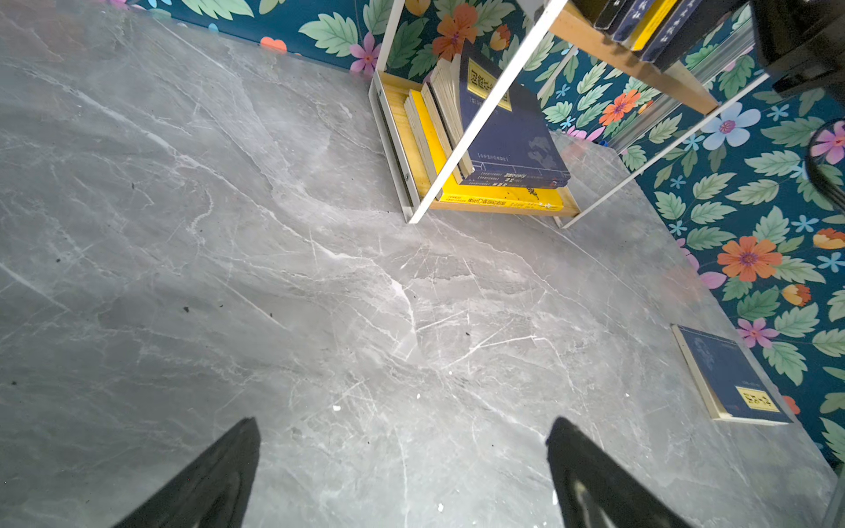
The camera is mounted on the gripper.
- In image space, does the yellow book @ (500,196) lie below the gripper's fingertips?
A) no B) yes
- A)
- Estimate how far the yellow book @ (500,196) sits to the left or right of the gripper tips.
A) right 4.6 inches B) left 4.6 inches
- A)
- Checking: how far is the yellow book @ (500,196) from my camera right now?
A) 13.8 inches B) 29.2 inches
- A)
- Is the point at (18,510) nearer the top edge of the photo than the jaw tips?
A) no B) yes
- A)
